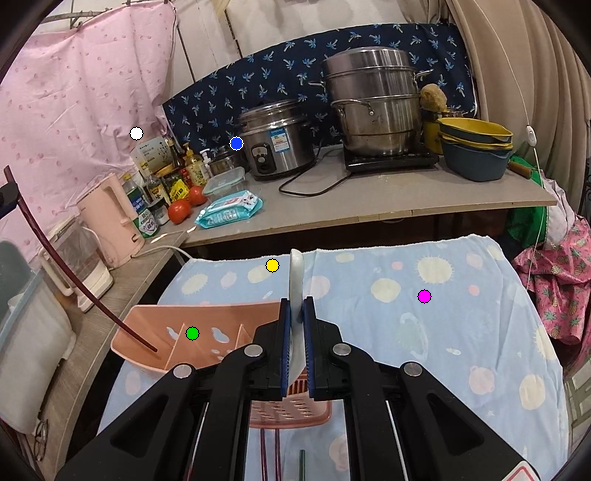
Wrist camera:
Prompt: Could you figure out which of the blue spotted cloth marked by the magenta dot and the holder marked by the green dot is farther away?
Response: the blue spotted cloth

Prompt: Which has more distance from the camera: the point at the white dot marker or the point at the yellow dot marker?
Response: the point at the white dot marker

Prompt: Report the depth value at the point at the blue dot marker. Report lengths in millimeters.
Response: 1030mm

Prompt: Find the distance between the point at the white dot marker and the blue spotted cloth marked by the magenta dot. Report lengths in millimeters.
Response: 1227mm

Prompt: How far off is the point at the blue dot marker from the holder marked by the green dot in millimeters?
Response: 1050mm

